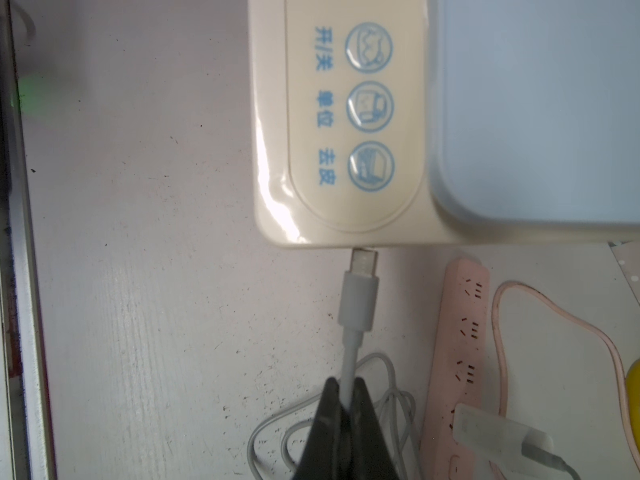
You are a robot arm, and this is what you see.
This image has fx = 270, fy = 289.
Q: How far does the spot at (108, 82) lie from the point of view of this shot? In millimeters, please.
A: approx. 296 millimeters
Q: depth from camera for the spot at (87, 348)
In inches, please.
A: approx. 9.2 inches
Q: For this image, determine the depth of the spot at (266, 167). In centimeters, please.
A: approx. 8.6 centimeters
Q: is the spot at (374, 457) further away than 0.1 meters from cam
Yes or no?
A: no
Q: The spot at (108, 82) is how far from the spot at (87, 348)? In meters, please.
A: approx. 0.243 meters
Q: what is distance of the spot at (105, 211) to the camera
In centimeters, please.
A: approx. 26.4 centimeters
